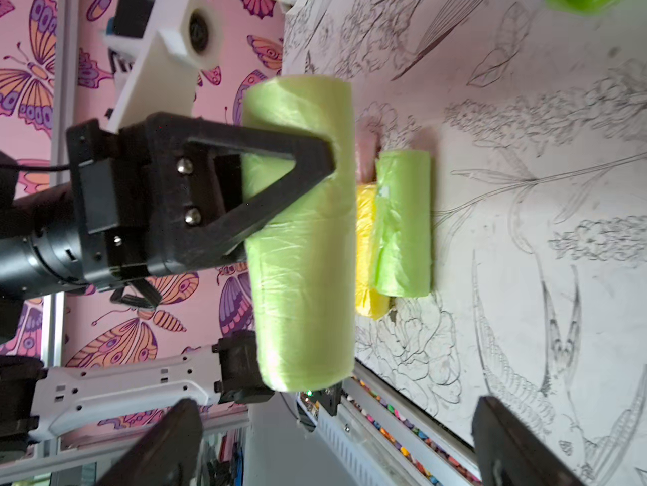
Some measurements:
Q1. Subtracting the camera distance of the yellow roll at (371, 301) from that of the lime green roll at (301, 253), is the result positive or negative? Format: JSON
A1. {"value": "negative"}

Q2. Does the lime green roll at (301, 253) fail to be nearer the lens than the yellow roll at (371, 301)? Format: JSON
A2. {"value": "no"}

